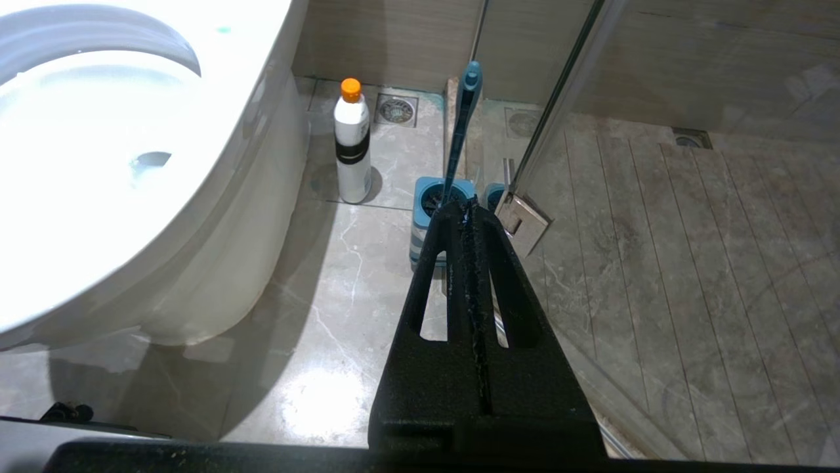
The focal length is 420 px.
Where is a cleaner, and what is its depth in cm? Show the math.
Position in the image: (353, 141)
Endpoints: (334, 141), (369, 140)
Size in pixels = √((369 − 334)² + (141 − 140)²) = 35 px
Actual size ≈ 6.2 cm
Distance = focal length × actual size / size in pixels = 420 × 6.2 / 35 = 74.4 cm
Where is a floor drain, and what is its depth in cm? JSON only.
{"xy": [397, 110], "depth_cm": 100.9}
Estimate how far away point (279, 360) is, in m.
0.71
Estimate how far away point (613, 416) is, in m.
0.69
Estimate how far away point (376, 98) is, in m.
1.01
